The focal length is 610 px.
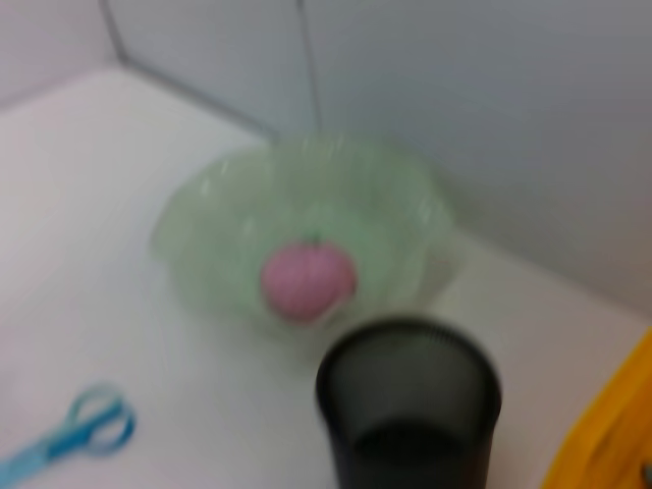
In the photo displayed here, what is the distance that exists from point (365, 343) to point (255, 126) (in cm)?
40.9

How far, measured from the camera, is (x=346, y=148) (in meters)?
0.510

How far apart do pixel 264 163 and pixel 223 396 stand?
0.207 m

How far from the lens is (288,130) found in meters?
0.615

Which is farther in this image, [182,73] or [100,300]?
[182,73]

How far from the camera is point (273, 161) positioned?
1.724 ft

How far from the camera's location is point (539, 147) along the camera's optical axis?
402mm

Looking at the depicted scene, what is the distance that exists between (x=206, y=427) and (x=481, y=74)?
28.5 cm

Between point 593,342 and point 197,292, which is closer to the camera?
point 593,342

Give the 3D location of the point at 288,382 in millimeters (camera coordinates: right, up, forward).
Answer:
(-29, -90, 408)

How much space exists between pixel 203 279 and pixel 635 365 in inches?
11.88

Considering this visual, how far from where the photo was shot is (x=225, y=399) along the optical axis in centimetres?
40.3

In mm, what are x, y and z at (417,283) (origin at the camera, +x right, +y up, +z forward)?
(53, -24, 391)

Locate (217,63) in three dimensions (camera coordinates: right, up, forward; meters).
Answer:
(-0.120, 0.190, 0.646)

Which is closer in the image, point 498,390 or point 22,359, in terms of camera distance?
point 498,390

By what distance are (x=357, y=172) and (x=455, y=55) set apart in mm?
134

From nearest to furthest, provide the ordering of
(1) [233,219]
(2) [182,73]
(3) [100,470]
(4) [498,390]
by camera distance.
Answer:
(4) [498,390] < (3) [100,470] < (1) [233,219] < (2) [182,73]

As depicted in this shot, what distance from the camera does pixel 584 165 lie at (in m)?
0.386

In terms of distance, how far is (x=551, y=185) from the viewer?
0.413 m

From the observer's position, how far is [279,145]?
526mm

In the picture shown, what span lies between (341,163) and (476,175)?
0.379 ft

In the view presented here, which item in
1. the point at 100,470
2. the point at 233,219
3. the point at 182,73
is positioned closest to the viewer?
the point at 100,470

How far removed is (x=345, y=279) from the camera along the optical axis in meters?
0.407
